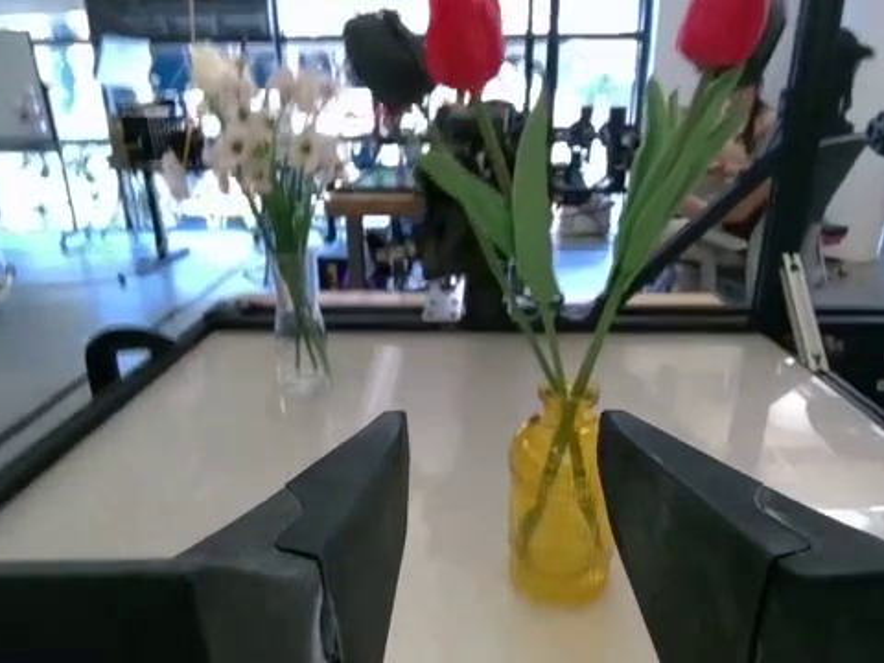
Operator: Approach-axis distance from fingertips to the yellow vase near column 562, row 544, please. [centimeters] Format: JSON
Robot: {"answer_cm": 18.5}
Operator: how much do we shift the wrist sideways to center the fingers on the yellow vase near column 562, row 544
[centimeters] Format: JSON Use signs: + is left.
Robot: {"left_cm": -5.5}
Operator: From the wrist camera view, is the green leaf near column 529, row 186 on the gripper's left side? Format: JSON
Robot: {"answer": false}
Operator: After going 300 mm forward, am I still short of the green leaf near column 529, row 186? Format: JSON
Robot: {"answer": false}
